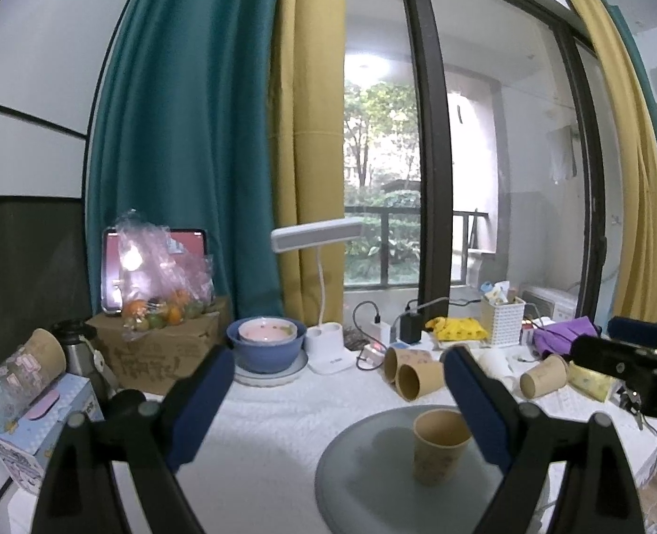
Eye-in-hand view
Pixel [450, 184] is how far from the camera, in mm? 687 mm.
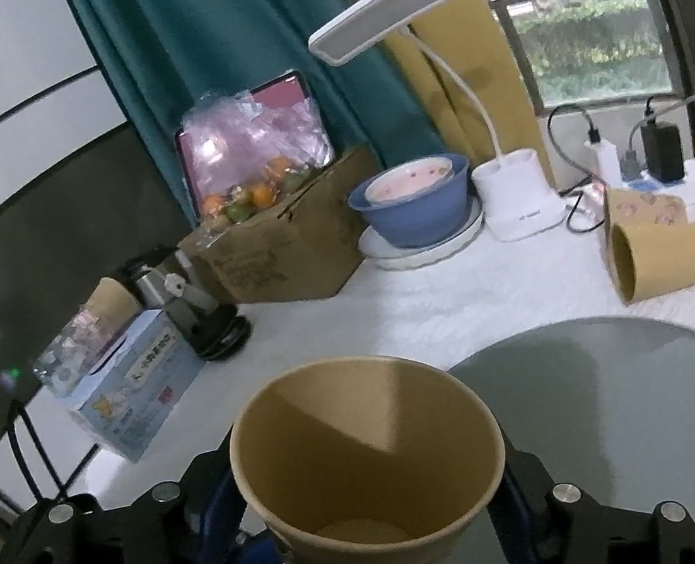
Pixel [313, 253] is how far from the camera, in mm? 469 mm.
